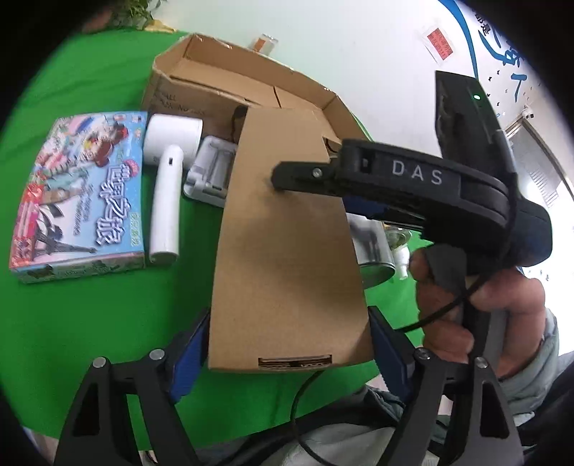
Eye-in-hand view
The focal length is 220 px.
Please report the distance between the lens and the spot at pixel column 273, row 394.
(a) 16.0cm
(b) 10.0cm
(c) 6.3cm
a
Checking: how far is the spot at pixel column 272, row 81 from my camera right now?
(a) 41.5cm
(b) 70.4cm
a
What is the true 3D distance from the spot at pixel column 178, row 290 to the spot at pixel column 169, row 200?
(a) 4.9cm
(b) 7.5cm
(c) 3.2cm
b
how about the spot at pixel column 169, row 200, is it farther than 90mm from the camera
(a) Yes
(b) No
a
